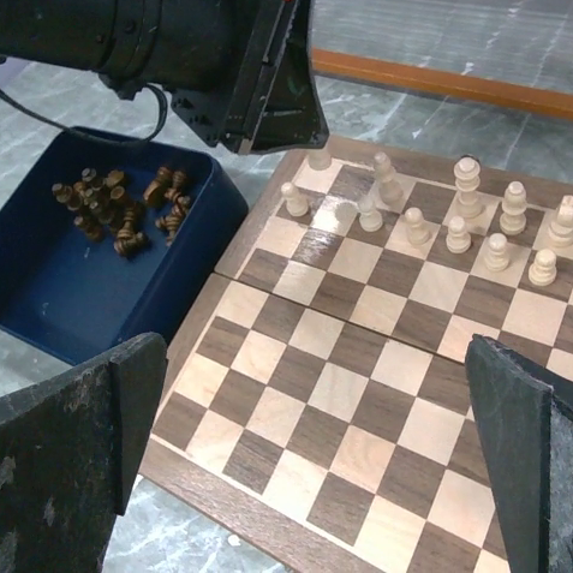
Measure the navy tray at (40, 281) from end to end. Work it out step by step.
Real size ~ 19.9 cm
Edge pixels: (37, 347), (160, 143)
Size in pixels = sqrt((160 - 37)**2 + (347 - 143)**2) = 238 px
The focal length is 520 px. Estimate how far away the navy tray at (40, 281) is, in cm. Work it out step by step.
Depth = focal length * real size / size in pixels = 520 * 19.9 / 238 = 43.5 cm
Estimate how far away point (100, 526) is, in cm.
11.0
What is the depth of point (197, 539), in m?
0.331
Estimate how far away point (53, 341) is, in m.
0.432
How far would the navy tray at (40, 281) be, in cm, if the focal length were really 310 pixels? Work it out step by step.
Depth = focal length * real size / size in pixels = 310 * 19.9 / 238 = 25.9 cm
